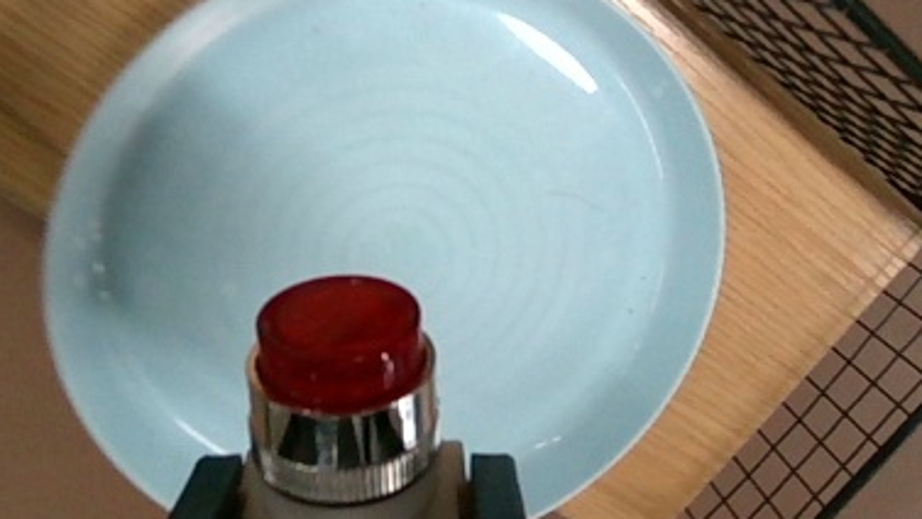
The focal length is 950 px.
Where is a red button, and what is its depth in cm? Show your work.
Position in the image: (341, 341)
Edge pixels: (260, 346), (426, 346)
Size in the image = 426 - 260 = 166 px
True size ≈ 2.3 cm
Depth = focal length × true size / size in the image = 950 × 2.3 / 166 = 13.2 cm
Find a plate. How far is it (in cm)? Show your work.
Position in the image: (434, 116)
Edge pixels: (51, 213), (723, 235)
Size in the image = √((723 - 51)² + (235 - 213)²) = 672 px
True size ≈ 18.4 cm
Depth = focal length × true size / size in the image = 950 × 18.4 / 672 = 26.0 cm
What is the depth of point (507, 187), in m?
0.269
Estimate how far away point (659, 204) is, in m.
0.278
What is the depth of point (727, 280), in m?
0.301
